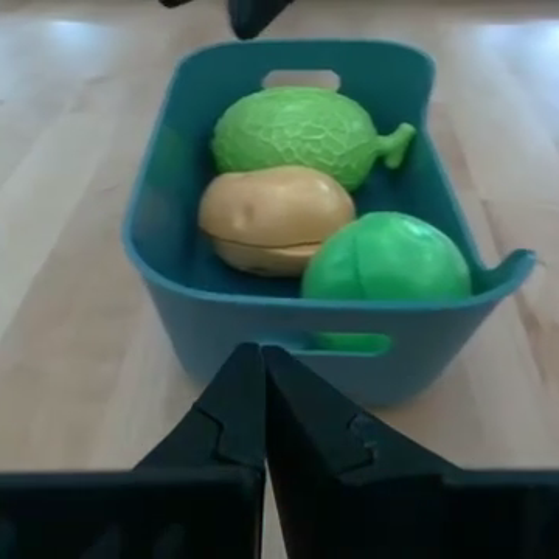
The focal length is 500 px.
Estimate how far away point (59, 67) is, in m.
0.360
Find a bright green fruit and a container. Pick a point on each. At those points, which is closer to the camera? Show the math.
Bright green fruit: at (303, 126), depth ≈ 19.8 cm
Container: at (224, 308), depth ≈ 12.0 cm
Depths: 12.0 < 19.8
Closer to the camera: container
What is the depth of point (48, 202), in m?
0.245
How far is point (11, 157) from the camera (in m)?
0.276
